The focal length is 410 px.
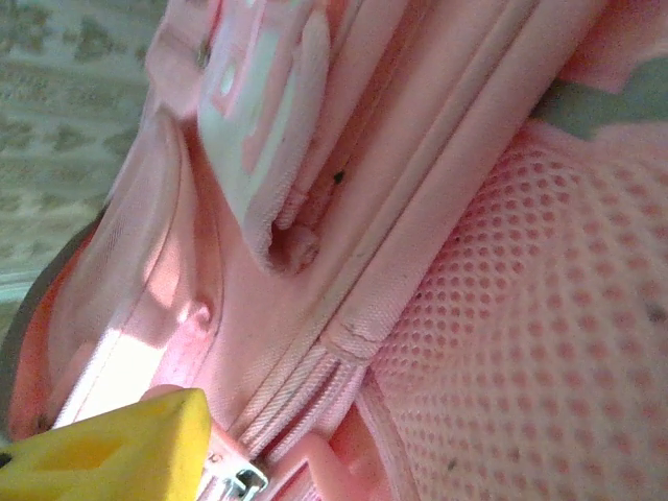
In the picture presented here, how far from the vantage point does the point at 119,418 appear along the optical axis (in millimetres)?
76

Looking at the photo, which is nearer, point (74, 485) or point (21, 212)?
point (74, 485)

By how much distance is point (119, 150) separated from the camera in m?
0.502

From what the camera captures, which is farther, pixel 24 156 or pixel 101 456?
pixel 24 156

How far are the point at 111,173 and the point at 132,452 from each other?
0.559 metres

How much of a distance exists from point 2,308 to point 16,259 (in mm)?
86

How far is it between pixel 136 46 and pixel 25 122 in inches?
5.70

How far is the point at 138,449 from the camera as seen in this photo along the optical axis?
0.215 feet

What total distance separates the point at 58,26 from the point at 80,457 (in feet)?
1.275

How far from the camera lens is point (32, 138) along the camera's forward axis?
0.429 metres

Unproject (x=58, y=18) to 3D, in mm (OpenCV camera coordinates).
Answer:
(-225, -188, 326)

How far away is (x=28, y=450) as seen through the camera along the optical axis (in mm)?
65

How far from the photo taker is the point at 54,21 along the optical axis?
1.072 feet

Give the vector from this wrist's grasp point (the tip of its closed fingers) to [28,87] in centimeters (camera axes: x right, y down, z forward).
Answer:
(-28.7, -18.6, 27.9)

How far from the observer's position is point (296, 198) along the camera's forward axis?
0.107 metres

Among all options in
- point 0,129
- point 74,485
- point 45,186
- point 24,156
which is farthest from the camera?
point 45,186

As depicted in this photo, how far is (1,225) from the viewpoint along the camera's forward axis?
21.59 inches

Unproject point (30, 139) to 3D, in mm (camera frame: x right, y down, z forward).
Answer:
(-327, -118, 430)

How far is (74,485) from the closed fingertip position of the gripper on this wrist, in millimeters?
53

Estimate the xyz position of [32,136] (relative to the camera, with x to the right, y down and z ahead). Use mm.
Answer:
(-323, -121, 428)

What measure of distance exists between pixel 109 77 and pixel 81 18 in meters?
0.068

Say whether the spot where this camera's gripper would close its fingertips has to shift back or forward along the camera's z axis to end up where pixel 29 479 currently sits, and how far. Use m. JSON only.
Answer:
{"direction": "back", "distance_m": 0.034}

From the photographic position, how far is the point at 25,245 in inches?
24.32

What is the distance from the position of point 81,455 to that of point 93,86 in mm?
430

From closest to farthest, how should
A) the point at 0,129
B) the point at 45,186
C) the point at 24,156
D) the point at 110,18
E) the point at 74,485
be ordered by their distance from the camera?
1. the point at 74,485
2. the point at 110,18
3. the point at 0,129
4. the point at 24,156
5. the point at 45,186

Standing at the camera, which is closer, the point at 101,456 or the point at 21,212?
the point at 101,456
